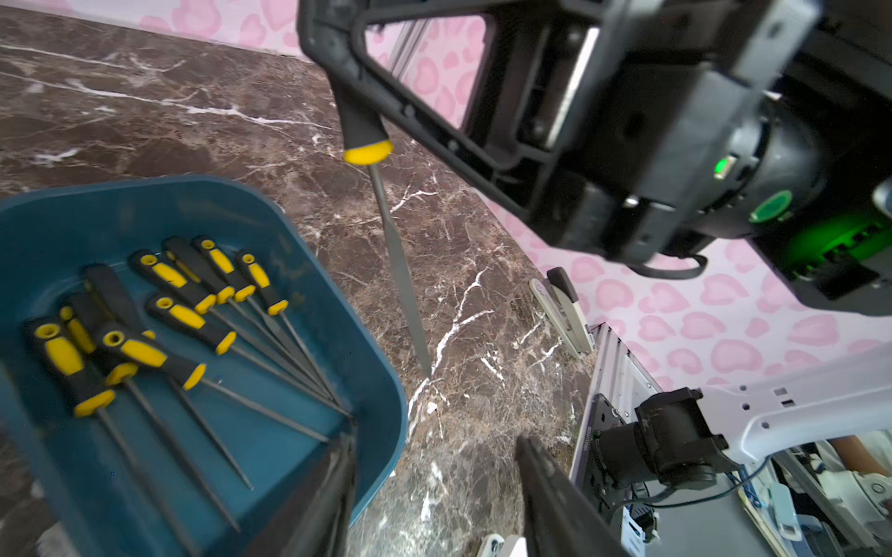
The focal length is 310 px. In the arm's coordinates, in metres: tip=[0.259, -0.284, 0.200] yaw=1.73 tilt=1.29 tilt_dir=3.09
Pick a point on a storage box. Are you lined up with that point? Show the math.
Storage box: pixel (72, 207)
Going straight down, the gripper lands at: (274, 528)
Offset right in the picture ≈ -0.176 m
Offset up in the picture ≈ 0.129 m
Picture right, in the arm's axes = (cos(yaw), sin(yaw)) = (cos(1.73), sin(1.73)) = (-0.159, 0.987)
Picture up, in the arm's axes = (-sin(yaw), cos(yaw)) = (-0.987, -0.159)
Move = offset right × picture right + offset up × picture up = -0.176 × (-0.159, 0.987) + 0.129 × (-0.987, -0.159) = (-0.099, -0.194) m
New position = tip + move = (0.259, -0.284) + (-0.099, -0.194) = (0.160, -0.478) m
Length of the move = √((-0.099)² + (-0.194)²) = 0.218 m
Lined up (within 0.02 m)? 0.218 ≥ 0.02, so no
